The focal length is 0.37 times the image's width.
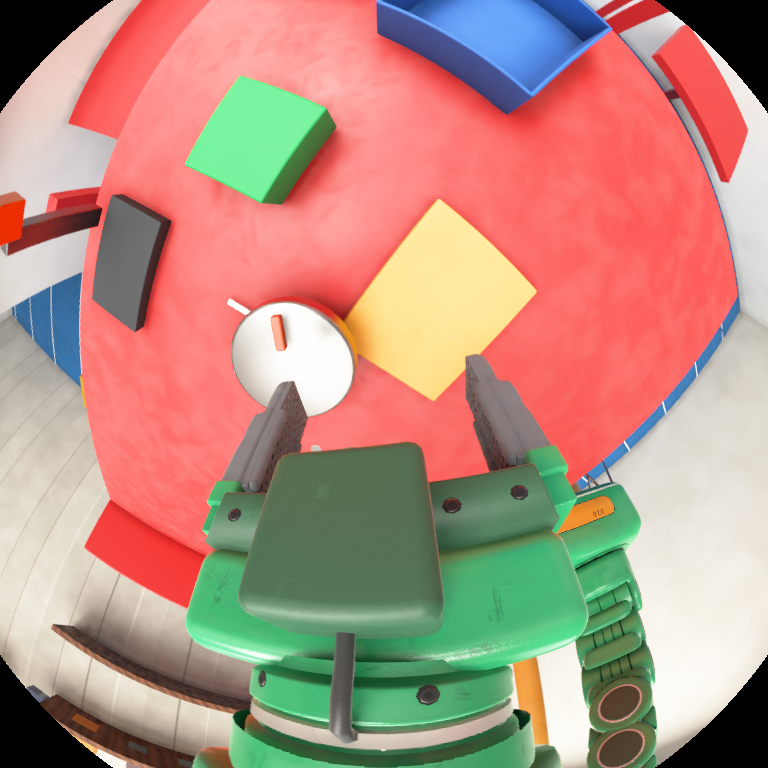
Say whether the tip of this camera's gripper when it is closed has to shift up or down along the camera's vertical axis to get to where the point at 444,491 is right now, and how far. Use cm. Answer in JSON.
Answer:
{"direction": "down", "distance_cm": 2.5}

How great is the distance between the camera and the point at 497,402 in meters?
0.110

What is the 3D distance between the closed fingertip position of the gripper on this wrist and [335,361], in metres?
0.073

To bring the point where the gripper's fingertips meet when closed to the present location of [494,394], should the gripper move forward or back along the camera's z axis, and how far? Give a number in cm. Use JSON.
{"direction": "back", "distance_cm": 4.4}

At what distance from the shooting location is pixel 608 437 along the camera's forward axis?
337 millimetres

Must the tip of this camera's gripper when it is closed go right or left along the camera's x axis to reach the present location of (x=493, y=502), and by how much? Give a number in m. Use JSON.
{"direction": "right", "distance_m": 0.028}

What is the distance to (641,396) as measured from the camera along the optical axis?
296mm

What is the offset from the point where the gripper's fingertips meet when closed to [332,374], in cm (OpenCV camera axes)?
(-4.0, -1.0, 6.6)

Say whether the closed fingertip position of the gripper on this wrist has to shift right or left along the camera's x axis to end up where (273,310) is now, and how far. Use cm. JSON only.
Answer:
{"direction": "left", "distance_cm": 8.0}

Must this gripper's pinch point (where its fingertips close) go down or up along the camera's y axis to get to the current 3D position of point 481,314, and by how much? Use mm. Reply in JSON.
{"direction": "up", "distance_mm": 64}

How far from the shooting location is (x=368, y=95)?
138mm

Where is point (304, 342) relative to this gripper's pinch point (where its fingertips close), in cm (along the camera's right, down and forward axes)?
(-5.9, -3.4, 5.0)

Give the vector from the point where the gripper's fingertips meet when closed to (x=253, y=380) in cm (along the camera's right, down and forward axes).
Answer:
(-11.1, -0.6, 6.9)

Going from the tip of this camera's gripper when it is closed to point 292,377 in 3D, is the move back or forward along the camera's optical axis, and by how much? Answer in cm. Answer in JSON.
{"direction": "forward", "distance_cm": 6.7}

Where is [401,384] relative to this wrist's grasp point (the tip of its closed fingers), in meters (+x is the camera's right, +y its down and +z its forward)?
(0.019, -0.002, 0.125)

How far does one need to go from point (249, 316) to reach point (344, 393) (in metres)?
0.100

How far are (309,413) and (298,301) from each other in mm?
100

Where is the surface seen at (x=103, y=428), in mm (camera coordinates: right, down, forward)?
(-517, 82, 334)

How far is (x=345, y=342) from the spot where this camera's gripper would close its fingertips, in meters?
0.067

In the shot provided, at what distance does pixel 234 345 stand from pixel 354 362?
101 millimetres
